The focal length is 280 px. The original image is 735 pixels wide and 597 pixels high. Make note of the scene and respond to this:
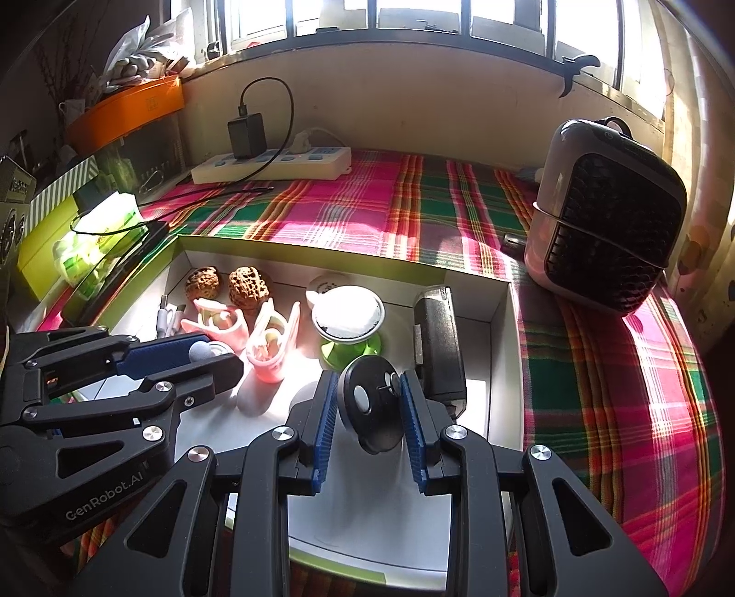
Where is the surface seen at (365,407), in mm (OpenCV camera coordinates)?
(0, 37, 100)

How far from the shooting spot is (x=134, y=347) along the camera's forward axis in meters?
0.103

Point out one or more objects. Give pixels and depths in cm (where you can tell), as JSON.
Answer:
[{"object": "green-footed white knob", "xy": [348, 316], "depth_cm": 12.9}, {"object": "black block", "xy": [437, 339], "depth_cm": 12.5}, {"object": "small black-and-grey heater", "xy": [607, 215]}]

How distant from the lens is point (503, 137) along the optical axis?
34.5 centimetres

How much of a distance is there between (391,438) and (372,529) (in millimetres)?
43

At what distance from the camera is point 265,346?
0.456 ft

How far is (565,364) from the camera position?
14.4 cm

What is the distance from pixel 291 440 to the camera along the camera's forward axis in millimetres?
75

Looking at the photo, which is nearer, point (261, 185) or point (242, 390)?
point (242, 390)

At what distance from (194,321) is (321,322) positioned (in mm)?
106

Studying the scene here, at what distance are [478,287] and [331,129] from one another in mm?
400

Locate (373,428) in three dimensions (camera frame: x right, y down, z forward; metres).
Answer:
(0.003, 0.045, 0.099)

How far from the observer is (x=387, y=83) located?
33.2cm

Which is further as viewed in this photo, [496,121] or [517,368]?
[496,121]

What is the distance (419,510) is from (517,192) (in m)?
0.379

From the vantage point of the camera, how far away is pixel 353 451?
0.384 feet

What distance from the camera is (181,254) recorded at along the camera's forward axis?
192 millimetres
